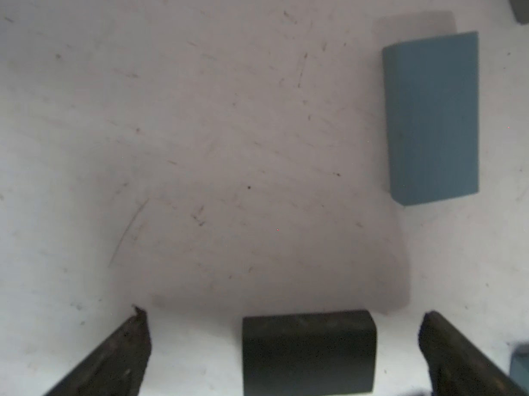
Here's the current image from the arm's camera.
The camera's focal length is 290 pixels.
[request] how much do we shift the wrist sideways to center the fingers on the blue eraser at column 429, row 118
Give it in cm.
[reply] 4.2 cm right to line up with the blue eraser at column 429, row 118.
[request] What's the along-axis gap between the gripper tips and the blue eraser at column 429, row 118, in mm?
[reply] About 17 mm, forward only.
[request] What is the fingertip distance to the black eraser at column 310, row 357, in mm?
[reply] Estimated at 13 mm.
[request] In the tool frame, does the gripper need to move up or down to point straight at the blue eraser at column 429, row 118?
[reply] To aim directly at the blue eraser at column 429, row 118, the end effector must shift, in its own frame, up.
